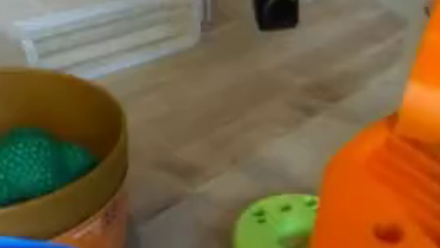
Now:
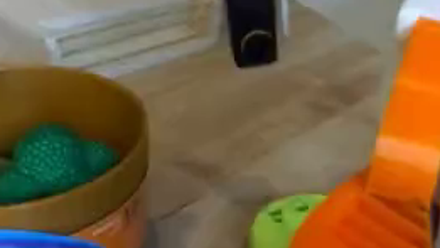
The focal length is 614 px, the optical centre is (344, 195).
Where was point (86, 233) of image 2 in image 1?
[65, 238]
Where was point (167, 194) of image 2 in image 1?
[148, 197]
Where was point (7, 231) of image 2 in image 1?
out of view
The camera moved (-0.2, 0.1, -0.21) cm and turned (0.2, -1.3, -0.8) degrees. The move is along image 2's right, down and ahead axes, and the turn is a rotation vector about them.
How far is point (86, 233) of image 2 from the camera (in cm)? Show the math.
In image 1: (65, 238)
Lens distortion: small
Without the rotation = (65, 238) rotated by (-0.2, 1.3, 0.8) degrees = (81, 236)
Disparity in x = 81 - 86 = -5 px, too small to triangulate
Estimated depth ≈ 30.3 cm
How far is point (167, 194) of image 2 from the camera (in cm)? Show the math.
In image 1: (148, 197)
Lens distortion: small
Without the rotation = (148, 197) rotated by (-0.2, 1.3, 0.8) degrees = (163, 197)
Disparity in x = 163 - 167 = -4 px, too small to triangulate
Estimated depth ≈ 45.5 cm
